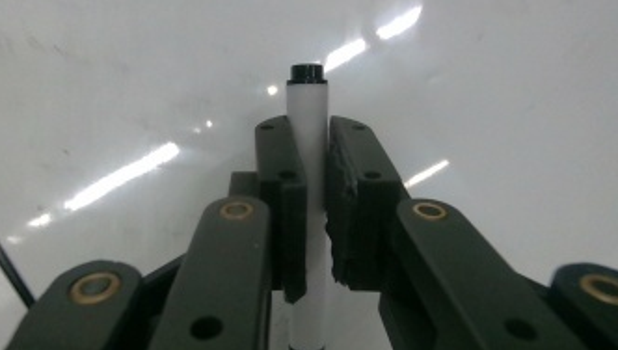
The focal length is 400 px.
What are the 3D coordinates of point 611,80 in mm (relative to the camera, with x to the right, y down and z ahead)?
(106, -33, 149)

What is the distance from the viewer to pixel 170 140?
11.4 centimetres

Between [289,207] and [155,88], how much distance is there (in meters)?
0.059

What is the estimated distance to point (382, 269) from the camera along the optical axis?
0.089 metres

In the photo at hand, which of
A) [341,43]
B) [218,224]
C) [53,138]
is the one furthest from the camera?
[341,43]

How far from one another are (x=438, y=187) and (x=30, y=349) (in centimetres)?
11.7

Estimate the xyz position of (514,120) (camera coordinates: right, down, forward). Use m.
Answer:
(0.069, -0.018, 0.141)

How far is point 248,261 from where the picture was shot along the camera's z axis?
6.5cm

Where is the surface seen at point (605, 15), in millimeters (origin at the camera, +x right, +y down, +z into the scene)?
(103, -56, 150)

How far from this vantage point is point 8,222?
4.08 inches

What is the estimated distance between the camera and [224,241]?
0.226ft

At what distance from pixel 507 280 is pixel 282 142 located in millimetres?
56

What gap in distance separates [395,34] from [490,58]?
0.112 ft

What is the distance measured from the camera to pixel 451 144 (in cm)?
13.5

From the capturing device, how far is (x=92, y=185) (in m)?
0.109

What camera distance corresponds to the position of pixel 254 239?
0.229ft

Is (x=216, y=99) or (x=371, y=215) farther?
(x=216, y=99)

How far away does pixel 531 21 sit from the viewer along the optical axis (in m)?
0.143

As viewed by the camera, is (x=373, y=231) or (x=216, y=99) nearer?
(x=373, y=231)

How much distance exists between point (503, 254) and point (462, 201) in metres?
0.023

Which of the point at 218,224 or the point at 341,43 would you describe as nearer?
the point at 218,224

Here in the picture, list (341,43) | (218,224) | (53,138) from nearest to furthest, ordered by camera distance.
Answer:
(218,224), (53,138), (341,43)
